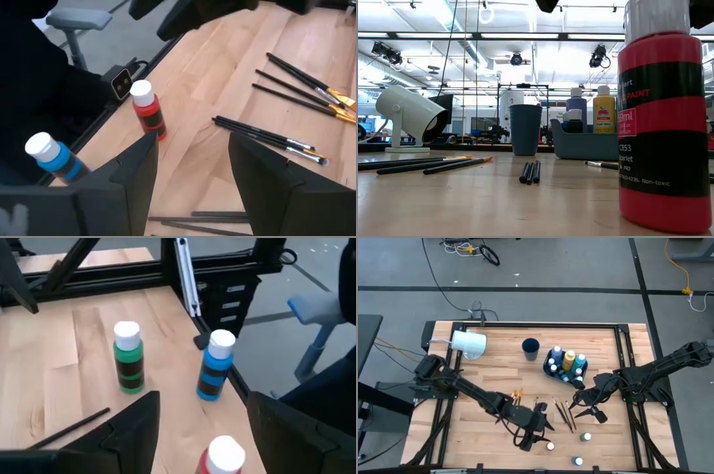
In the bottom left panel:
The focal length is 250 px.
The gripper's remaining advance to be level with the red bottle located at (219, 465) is 42mm.
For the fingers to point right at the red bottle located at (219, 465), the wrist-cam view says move down.
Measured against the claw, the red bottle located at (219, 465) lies right.
